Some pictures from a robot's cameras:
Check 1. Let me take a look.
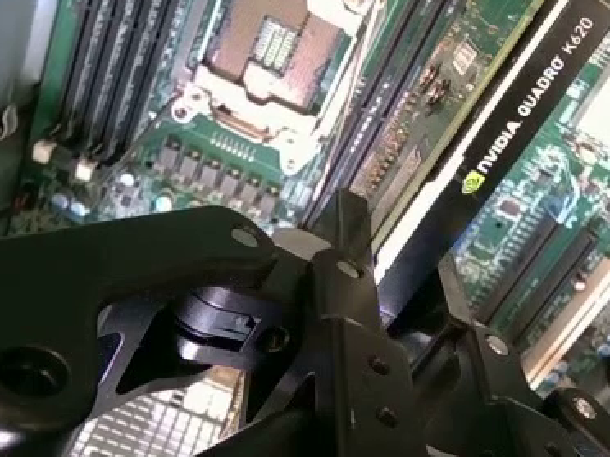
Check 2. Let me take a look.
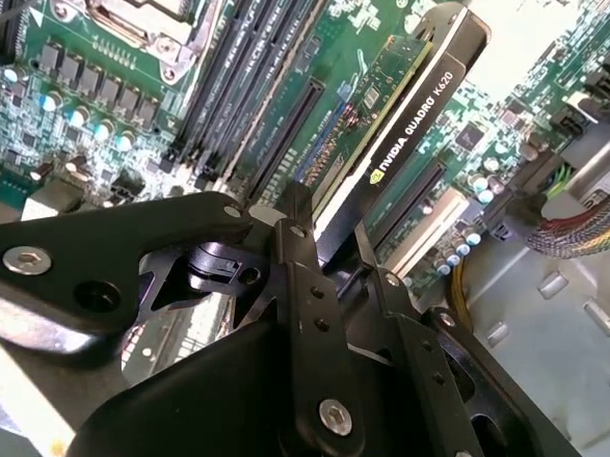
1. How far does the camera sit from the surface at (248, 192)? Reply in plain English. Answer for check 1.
Around 0.317 m.
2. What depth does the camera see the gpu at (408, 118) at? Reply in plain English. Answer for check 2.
Close to 0.119 m.
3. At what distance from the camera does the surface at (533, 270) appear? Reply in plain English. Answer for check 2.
Depth: 0.218 m.
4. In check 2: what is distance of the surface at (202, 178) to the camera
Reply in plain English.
Depth: 0.221 m.
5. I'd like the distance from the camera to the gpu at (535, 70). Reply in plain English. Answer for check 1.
It's about 0.118 m away.
